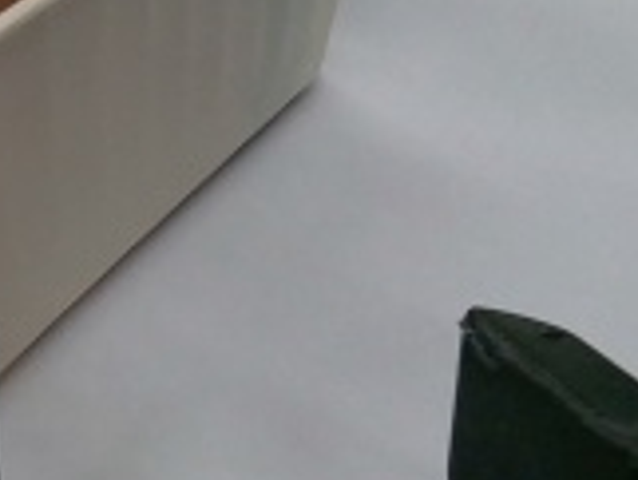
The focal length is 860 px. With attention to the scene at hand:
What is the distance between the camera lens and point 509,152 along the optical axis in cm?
26.7

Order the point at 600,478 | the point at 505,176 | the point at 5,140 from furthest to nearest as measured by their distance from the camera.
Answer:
the point at 505,176 > the point at 5,140 > the point at 600,478

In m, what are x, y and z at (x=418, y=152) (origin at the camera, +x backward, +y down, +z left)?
(-0.263, -0.025, -0.027)

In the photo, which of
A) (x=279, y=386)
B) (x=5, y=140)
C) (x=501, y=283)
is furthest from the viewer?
(x=501, y=283)

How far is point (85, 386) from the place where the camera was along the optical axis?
192mm

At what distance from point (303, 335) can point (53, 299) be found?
6.1 centimetres

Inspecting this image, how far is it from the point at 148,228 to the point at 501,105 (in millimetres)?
124

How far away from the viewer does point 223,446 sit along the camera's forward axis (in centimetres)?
18.7

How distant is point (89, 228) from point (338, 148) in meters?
0.10

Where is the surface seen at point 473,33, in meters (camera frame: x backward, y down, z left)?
(-0.309, -0.068, -0.049)

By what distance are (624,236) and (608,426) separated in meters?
0.18

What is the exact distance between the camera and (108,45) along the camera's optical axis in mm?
158

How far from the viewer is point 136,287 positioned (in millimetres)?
214

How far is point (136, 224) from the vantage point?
0.678 ft

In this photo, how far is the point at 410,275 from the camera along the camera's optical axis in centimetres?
22.9

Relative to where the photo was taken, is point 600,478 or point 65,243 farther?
point 65,243

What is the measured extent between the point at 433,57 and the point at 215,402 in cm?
15.2

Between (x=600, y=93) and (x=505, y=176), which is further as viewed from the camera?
(x=600, y=93)

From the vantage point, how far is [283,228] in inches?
9.26

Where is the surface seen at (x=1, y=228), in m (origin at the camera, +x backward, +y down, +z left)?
(-0.153, -0.002, 0.058)

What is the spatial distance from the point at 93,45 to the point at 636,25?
22.2cm

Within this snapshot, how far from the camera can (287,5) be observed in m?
0.23
